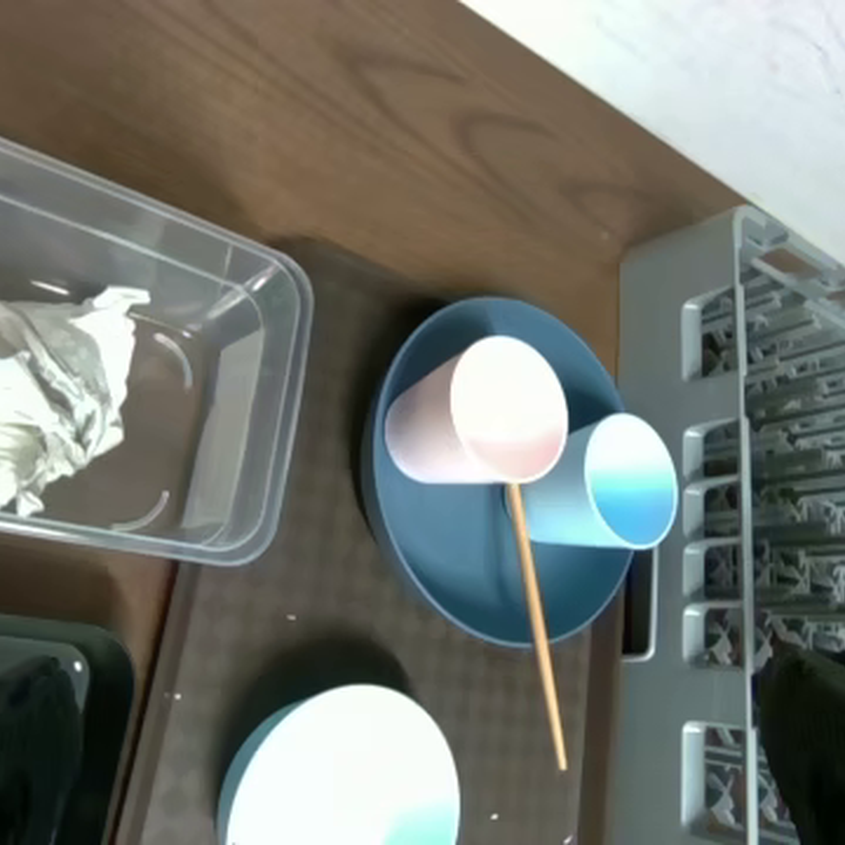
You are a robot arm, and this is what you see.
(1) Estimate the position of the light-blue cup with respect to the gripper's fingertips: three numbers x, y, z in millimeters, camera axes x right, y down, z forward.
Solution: 89, 12, 326
